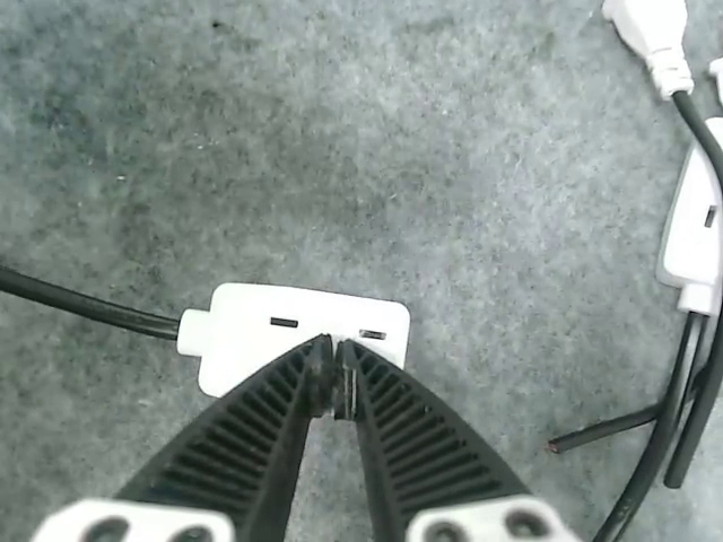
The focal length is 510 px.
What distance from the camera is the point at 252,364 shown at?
0.134 m

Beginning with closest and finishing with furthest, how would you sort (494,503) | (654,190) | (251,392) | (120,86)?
(494,503) < (251,392) < (120,86) < (654,190)

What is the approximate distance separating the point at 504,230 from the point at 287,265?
2.66 inches

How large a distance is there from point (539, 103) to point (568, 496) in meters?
0.121

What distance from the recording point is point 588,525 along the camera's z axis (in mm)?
153

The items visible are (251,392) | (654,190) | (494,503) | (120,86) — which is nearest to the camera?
(494,503)

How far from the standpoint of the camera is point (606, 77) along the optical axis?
0.558 feet

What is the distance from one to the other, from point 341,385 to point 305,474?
1.64 inches

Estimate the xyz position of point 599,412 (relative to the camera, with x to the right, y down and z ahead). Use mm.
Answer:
(74, 45, 157)

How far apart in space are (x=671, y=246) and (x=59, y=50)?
0.185m

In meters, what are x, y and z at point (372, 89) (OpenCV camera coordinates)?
(0.005, -0.054, 0.158)

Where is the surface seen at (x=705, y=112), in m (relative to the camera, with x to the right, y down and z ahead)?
(0.118, -0.052, 0.173)

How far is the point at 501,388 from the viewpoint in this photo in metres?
0.153

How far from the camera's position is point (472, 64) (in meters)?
0.164

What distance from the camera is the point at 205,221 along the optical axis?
14.6 centimetres

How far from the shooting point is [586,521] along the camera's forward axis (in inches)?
6.02

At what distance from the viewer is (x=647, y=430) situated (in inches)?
6.23

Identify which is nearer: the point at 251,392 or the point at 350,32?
the point at 251,392

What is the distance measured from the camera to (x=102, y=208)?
14.2 cm

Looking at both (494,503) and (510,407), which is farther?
(510,407)

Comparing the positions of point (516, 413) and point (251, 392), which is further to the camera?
point (516, 413)

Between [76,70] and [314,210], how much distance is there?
7.7 cm

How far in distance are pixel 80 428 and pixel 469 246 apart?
11.9cm
